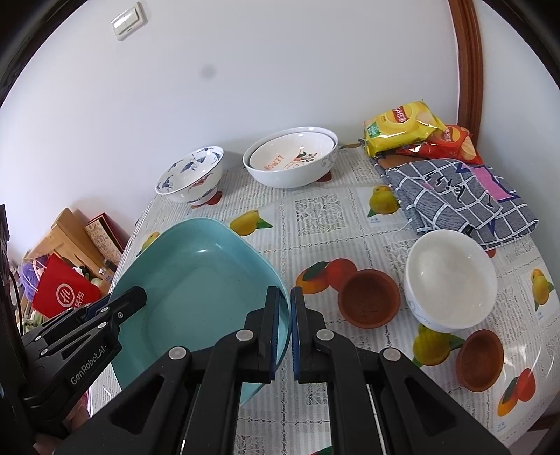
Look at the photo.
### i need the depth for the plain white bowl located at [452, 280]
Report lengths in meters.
0.217 metres

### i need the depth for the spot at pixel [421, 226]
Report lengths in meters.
0.264 metres

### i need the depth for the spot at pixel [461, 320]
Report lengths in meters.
0.184 metres

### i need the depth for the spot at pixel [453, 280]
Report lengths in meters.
0.216 metres

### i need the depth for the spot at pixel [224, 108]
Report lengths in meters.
0.435 metres

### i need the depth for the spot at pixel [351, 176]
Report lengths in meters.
0.402 metres

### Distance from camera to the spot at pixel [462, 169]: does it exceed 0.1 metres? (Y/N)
Y

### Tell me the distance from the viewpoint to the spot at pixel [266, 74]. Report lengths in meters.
0.380 metres

